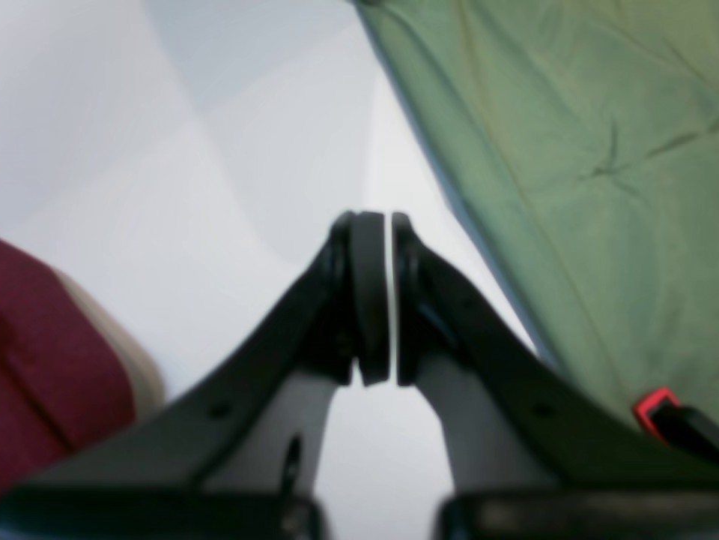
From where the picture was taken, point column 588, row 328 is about 26cm away.
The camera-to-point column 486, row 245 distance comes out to 28cm.
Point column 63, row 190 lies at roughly 27cm from the camera.
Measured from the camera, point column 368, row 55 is 35cm away.
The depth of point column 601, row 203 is 30cm.
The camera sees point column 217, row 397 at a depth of 6cm.
